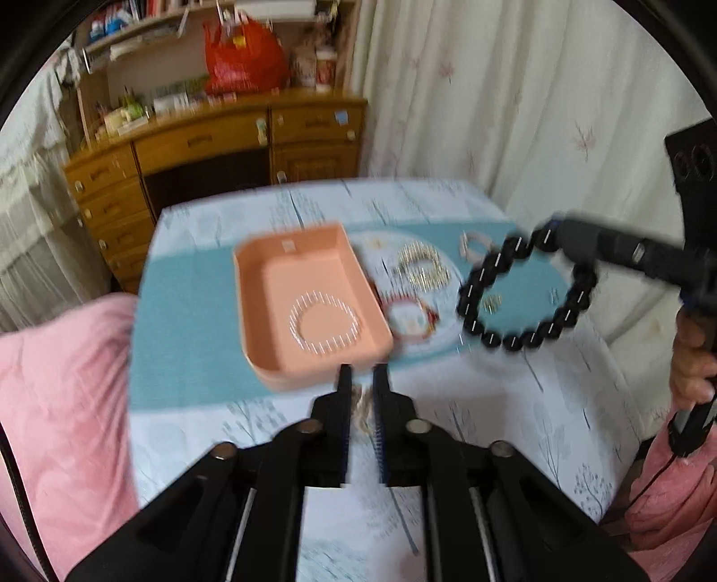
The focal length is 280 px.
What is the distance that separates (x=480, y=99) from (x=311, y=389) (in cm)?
68.9

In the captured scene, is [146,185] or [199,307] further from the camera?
[146,185]

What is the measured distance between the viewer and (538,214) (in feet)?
1.409

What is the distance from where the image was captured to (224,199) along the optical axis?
1.376 feet

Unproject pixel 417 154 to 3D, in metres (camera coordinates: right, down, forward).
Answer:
(0.172, -0.425, 0.693)

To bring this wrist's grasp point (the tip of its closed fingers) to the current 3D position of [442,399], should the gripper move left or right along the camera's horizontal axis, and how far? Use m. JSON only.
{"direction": "right", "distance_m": 0.086}

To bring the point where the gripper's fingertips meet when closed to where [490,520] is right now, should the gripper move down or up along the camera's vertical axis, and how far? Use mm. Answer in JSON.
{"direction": "down", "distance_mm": 25}

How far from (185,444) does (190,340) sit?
0.373 ft

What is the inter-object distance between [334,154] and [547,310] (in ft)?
2.960

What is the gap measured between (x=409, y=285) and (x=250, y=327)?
0.645ft

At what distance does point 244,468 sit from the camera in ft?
0.216

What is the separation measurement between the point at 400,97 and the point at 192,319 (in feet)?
2.643

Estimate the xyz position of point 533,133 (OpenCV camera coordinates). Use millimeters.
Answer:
(337, -327, 373)

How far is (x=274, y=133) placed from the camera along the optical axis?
2.579 feet

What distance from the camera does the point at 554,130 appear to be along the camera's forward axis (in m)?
0.315

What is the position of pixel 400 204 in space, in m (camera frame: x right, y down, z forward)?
(0.077, -0.174, 0.459)

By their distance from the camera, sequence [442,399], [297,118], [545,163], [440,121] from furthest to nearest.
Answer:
1. [297,118]
2. [440,121]
3. [545,163]
4. [442,399]

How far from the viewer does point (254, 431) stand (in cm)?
21.7

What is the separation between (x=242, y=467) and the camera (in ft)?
0.217

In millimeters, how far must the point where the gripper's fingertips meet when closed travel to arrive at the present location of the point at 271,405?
143

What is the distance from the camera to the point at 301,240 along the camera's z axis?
1.073 feet

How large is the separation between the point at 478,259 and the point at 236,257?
32.7 cm

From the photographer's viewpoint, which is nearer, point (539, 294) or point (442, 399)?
point (442, 399)

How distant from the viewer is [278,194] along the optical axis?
0.441 meters

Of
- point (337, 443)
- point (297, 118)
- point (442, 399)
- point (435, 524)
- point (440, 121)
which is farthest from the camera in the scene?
point (297, 118)

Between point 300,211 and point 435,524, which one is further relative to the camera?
point 300,211

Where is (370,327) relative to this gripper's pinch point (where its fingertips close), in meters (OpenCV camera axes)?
(0.014, -0.010, 0.160)
